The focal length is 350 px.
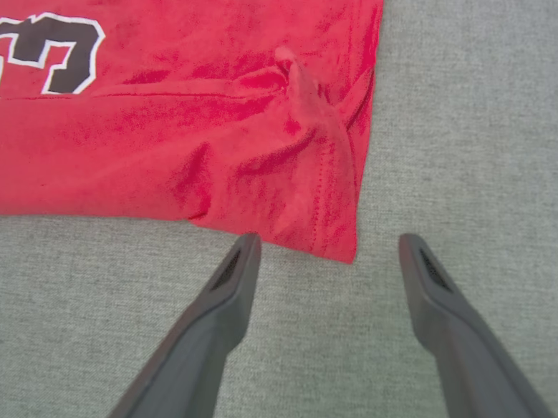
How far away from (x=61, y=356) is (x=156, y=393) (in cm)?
12.2

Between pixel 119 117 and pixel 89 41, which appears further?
pixel 89 41

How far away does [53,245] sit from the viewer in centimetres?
17.0

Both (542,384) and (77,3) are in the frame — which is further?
(77,3)

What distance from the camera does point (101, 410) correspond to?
15.2cm

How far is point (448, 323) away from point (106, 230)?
14.9 centimetres

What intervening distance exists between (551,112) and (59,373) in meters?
0.254

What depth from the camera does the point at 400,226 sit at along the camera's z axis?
14.9cm

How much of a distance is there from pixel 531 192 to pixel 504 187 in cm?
1.3

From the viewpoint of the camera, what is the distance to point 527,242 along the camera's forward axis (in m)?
0.140

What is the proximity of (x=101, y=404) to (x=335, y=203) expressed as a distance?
0.130 m

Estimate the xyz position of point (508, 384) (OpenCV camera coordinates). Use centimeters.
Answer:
(4.2, 3.2, 5.7)

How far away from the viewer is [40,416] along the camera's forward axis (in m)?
0.156

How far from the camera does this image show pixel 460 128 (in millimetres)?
157

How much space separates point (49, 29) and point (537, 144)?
10.07 inches

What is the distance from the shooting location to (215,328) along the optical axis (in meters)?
0.078

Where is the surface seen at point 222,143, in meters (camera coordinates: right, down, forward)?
(-0.023, -0.027, 0.149)

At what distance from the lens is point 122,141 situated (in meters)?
0.169

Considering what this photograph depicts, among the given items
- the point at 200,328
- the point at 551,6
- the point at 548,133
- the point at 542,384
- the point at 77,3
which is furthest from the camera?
the point at 77,3

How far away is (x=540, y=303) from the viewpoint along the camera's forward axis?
13.3 cm

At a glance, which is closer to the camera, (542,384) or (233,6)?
(542,384)

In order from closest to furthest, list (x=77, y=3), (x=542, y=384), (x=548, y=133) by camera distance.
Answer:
1. (x=542, y=384)
2. (x=548, y=133)
3. (x=77, y=3)

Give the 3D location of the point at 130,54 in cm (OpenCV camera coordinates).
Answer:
(-7.3, -7.6, 18.6)
